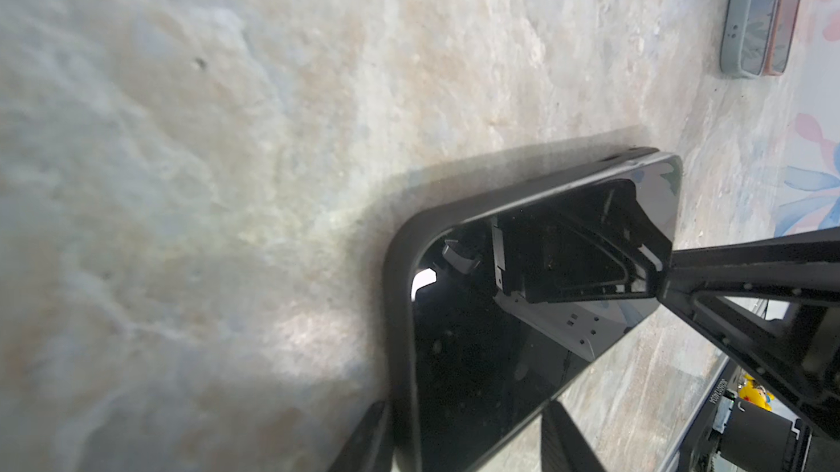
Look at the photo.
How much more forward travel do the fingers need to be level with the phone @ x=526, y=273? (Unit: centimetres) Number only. 2.9
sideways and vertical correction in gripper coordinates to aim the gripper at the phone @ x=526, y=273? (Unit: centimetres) 1.9 to the right and 2.1 up
